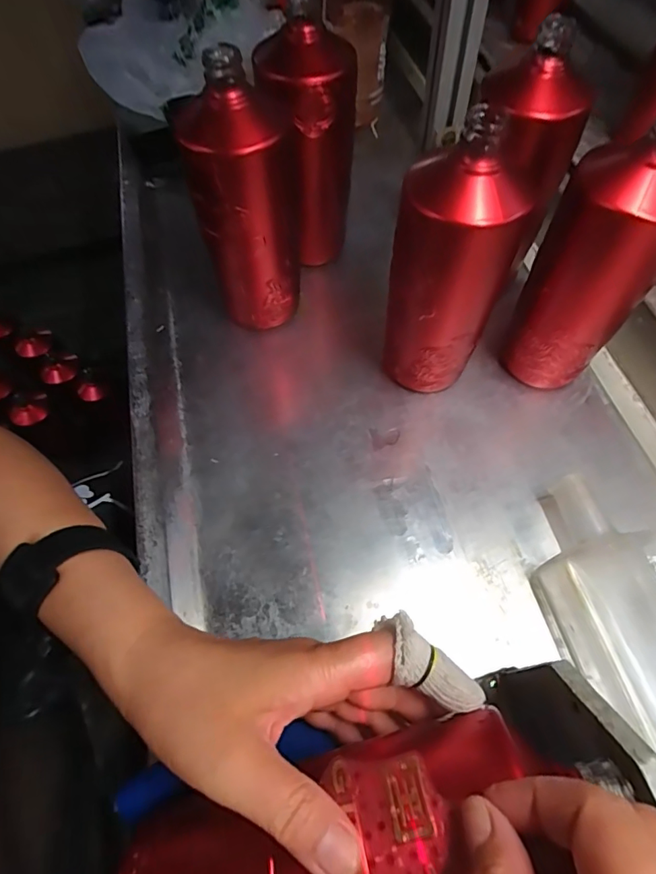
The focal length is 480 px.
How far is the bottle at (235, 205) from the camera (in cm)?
39.5
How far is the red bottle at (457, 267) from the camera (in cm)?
35.7
